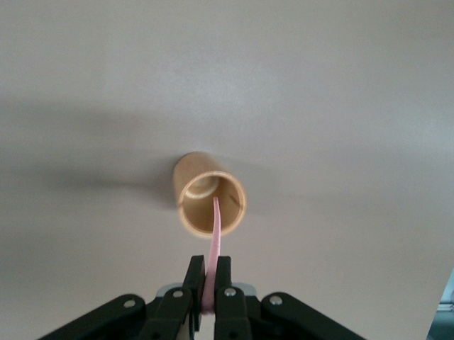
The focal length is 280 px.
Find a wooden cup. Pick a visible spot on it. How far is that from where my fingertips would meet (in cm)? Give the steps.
Where the fingertips would meet: at (210, 270), depth ≈ 16.4 cm
Wooden cup: at (197, 190), depth ≈ 41.9 cm
Ahead = object depth − fingertip depth = 41.9 − 16.4 = 25.5 cm
Right of the fingertips ≈ -3.7 cm
Down from the fingertips ≈ -3.0 cm
Total distance = √(ahead² + right² + down²) = √(25.5² + (-3.7)² + (-3.0)²) = 25.9 cm
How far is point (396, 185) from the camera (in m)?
0.510
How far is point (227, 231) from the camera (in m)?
0.329
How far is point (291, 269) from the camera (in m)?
0.505
